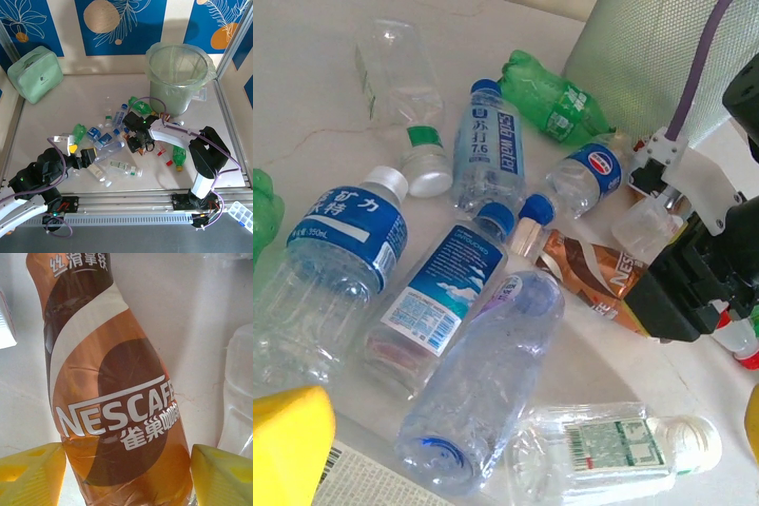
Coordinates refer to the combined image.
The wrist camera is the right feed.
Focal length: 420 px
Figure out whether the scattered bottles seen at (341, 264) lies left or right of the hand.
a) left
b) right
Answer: a
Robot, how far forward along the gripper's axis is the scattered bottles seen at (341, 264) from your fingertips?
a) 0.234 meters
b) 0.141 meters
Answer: b
